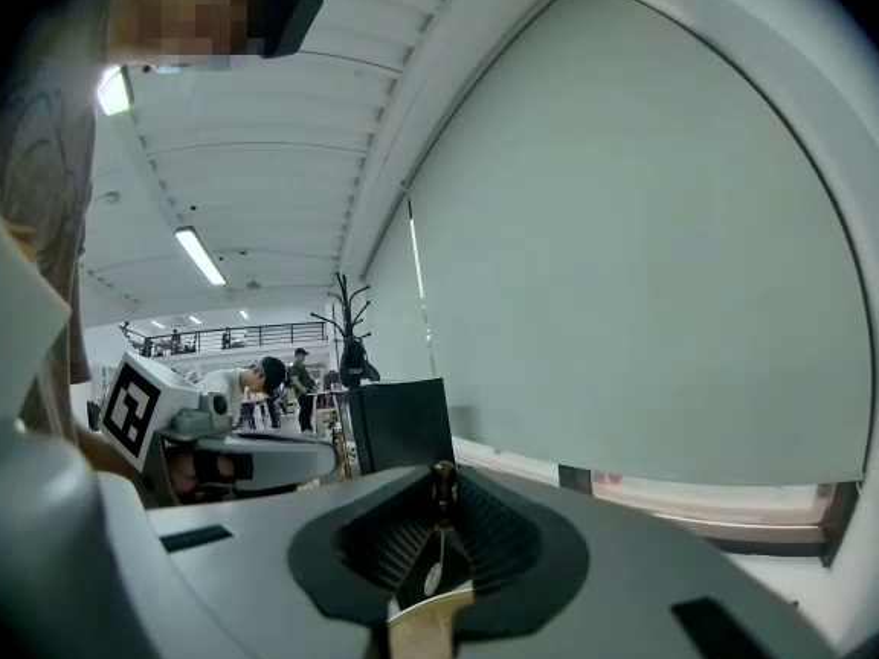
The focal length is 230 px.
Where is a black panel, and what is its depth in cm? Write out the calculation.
Location: (399, 424)
Endpoints: (352, 430), (448, 419)
Size in the image = √((448 - 352)² + (430 - 419)²) = 97 px
Actual size ≈ 38.7 cm
Distance from the camera = focal length × actual size / size in the image = 230 × 38.7 / 97 = 91.8 cm
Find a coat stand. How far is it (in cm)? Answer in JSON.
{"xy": [345, 313], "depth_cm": 130.1}
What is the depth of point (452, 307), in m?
1.241
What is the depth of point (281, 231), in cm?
210.6
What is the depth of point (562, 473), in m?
0.785
